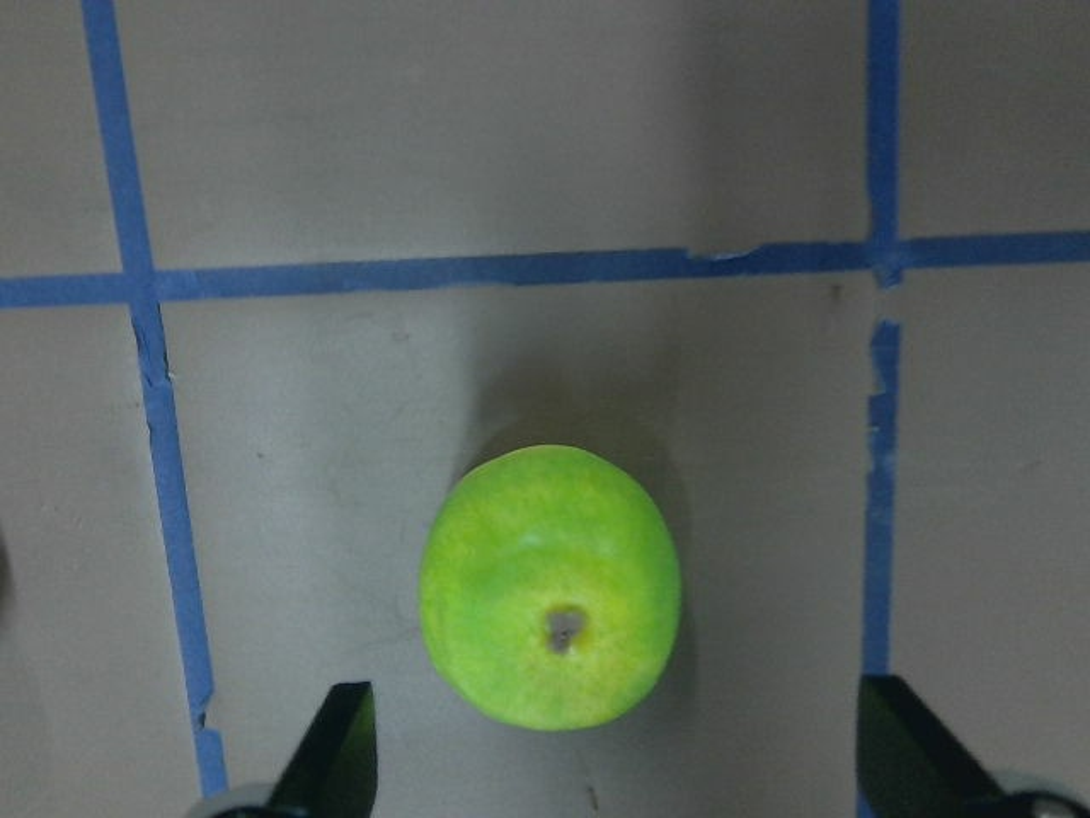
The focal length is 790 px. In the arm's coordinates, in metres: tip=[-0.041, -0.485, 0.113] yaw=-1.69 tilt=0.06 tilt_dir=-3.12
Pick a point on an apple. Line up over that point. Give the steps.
Apple: pixel (550, 575)
Going straight down, the gripper lands at: (597, 608)
Gap right in the picture ≈ -0.012 m
Gap up in the picture ≈ 0.009 m
Picture right, in the arm's axes = (cos(yaw), sin(yaw)) = (cos(-1.69), sin(-1.69)) = (-0.119, -0.993)
Picture up, in the arm's axes = (-sin(yaw), cos(yaw)) = (0.993, -0.119)
Move = gap right × picture right + gap up × picture up = -0.012 × (-0.119, -0.993) + 0.009 × (0.993, -0.119) = (0.010, 0.011) m
New position = tip + move = (-0.041, -0.485) + (0.010, 0.011) = (-0.031, -0.474) m
Distance to move = √(0.010² + 0.011²) = 0.015 m
Lined up already (within 0.02 m)? 0.015 < 0.02, so yes
